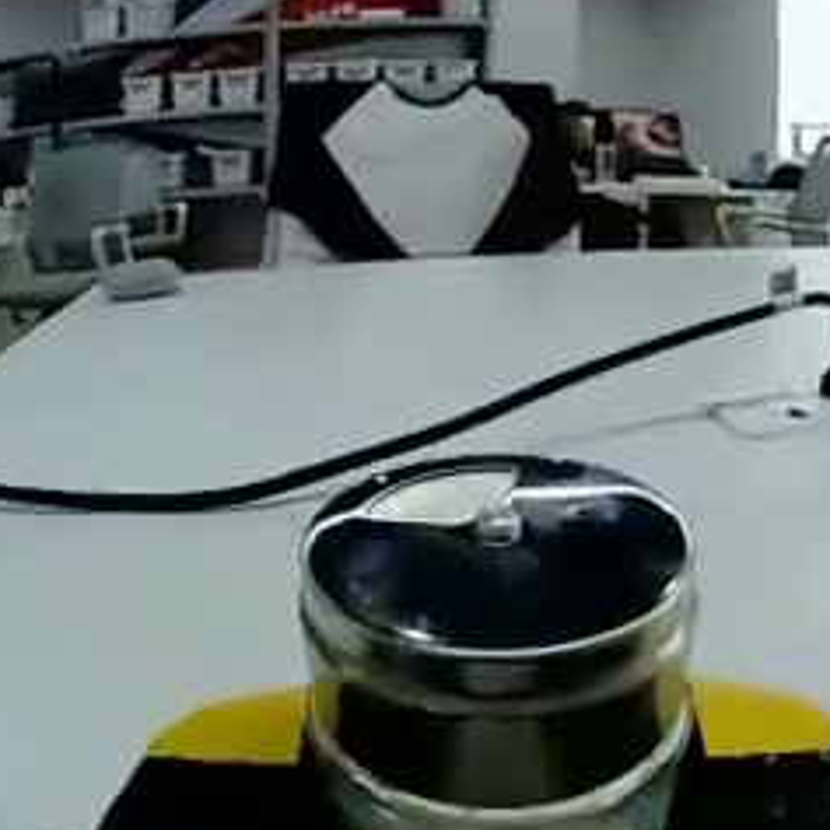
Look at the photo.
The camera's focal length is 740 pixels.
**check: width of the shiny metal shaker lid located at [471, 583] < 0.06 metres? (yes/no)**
Yes.

